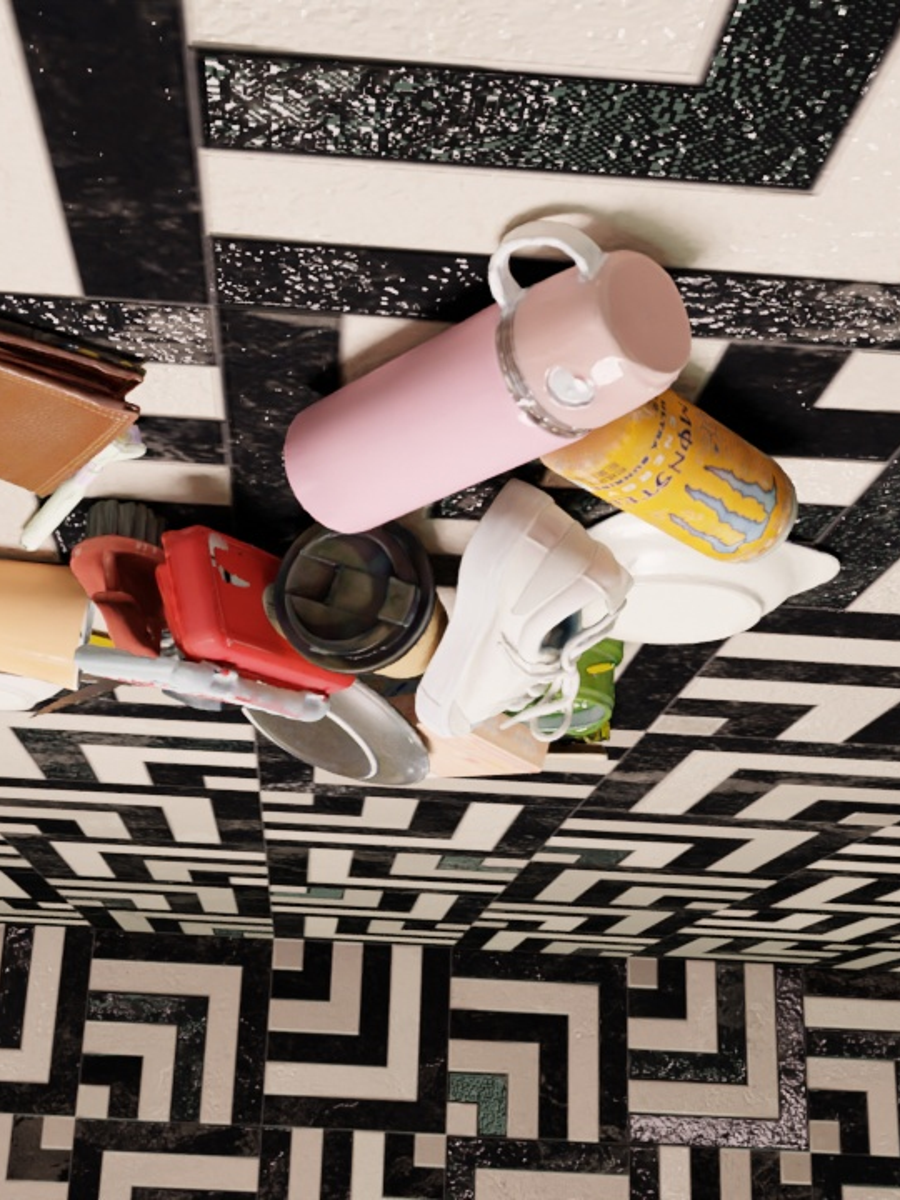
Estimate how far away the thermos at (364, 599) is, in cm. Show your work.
Edges: (264, 601), (439, 601)
Real size parallel to the image plane ≈ 10.2 cm
Apparent size = 439 - 264 = 175 px
Focal length ≈ 1530 px
Depth = focal length * real size / apparent size = 1530 * 10.2 / 175 = 89.2 cm
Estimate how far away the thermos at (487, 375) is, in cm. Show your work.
Edges: (285, 472), (668, 273)
Real size parallel to the image plane ≈ 18.3 cm
Apparent size = sqrt((668 - 285)^2 + (472 - 273)^2) = 432 px
Depth = focal length * real size / apparent size = 1530 * 18.3 / 432 = 64.8 cm
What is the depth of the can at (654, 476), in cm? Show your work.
Edges: (593, 430), (786, 536)
Real size parallel to the image plane ≈ 10.3 cm
Apparent size = sqrt((786 - 593)^2 + (536 - 430)^2) = 220 px
Depth = focal length * real size / apparent size = 1530 * 10.3 / 220 = 71.6 cm
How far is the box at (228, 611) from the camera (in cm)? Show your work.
Edges: (72, 558), (352, 684)
Real size parallel to the image plane ≈ 17.9 cm
Apparent size = sqrt((352 - 72)^2 + (684 - 558)^2) = 307 px
Depth = focal length * real size / apparent size = 1530 * 17.9 / 307 = 89.2 cm
